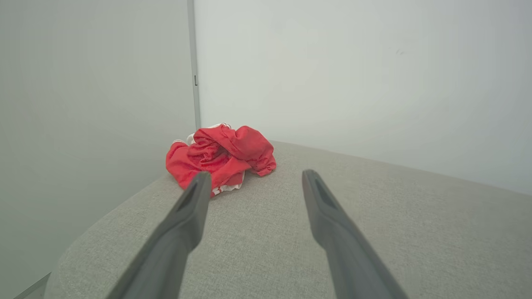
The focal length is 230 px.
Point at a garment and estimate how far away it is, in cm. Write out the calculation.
Position in the image: (223, 156)
Opposite edges: (170, 174), (269, 142)
Size in the image = √((269 − 170)² + (174 − 142)²) = 104 px
Physical size ≈ 17.8 cm
Depth = focal length × physical size ÷ size in the image = 230 × 17.8 ÷ 104 = 39.4 cm
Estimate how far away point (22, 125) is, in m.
0.412
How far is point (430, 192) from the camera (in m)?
0.399
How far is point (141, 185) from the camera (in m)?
0.709
